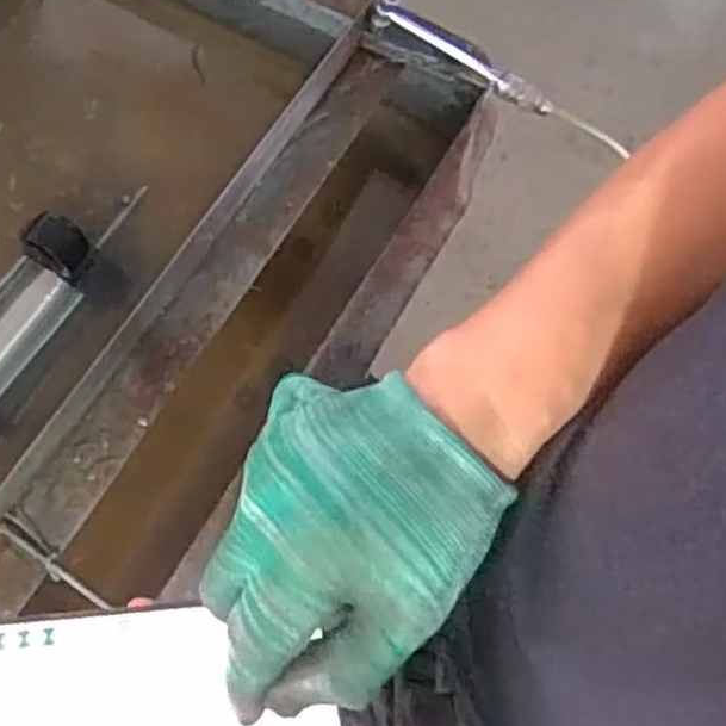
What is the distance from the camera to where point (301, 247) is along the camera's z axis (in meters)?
0.869

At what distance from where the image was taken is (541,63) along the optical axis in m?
1.853

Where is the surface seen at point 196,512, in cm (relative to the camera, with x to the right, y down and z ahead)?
(-17.2, 14.5, 85.8)

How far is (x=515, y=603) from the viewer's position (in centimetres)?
34.2

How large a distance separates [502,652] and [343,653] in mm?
57

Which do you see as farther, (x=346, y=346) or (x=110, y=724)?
(x=346, y=346)

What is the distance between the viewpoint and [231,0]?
0.806 m

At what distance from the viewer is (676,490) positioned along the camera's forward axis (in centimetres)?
29.8

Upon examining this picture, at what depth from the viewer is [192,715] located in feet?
1.205

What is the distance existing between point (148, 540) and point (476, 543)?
584 millimetres

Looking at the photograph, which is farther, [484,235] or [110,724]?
[484,235]

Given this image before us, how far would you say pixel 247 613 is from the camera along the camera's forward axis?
0.326 m

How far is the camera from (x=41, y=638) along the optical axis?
1.174 feet

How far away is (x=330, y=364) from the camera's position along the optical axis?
0.640 meters

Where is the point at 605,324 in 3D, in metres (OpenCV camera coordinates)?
(0.093, -0.019, 0.363)

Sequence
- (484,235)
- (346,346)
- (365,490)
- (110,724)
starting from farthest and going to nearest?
(484,235) > (346,346) > (110,724) > (365,490)

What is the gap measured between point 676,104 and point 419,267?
138.4 centimetres

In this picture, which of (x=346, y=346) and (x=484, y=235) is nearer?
(x=346, y=346)

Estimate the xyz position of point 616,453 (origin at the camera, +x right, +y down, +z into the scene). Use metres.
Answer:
(0.086, 0.029, 0.331)

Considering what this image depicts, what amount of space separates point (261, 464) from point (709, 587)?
15.0 centimetres

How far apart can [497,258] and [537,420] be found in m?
1.321

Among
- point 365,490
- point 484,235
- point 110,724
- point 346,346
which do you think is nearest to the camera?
point 365,490

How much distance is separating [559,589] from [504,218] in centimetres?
139.1
